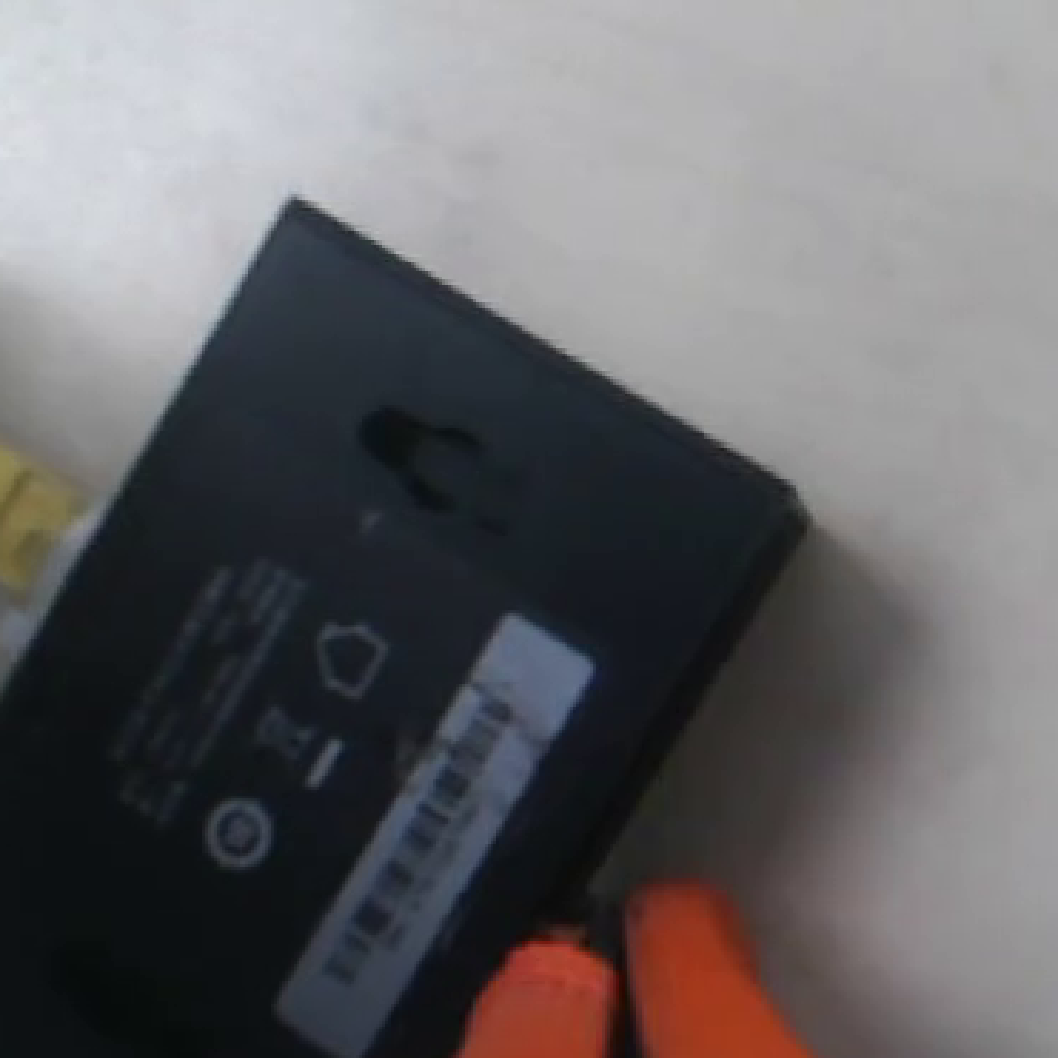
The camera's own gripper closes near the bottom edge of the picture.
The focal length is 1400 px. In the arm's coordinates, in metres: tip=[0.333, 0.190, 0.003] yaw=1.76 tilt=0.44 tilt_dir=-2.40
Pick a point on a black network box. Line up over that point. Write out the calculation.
Black network box: pixel (394, 620)
Spot straight below the gripper: (658, 987)
Error right in the image ≈ -0.017 m
Error up in the image ≈ 0.034 m
Image right, in the arm's axes = (cos(yaw), sin(yaw)) = (cos(1.76), sin(1.76)) = (-0.188, 0.982)
Image up, in the arm's axes = (-sin(yaw), cos(yaw)) = (-0.982, -0.188)
Move = error right · image right + error up · image up = -0.017 · (-0.188, 0.982) + 0.034 · (-0.982, -0.188) = (-0.030, -0.023) m
Goal = tip + move = (0.333, 0.190) + (-0.030, -0.023) = (0.303, 0.167) m
Length of the move = √((-0.030)² + (-0.023)²) = 0.038 m
Lined up already (within 0.02 m)? 0.038 ≥ 0.02, so no
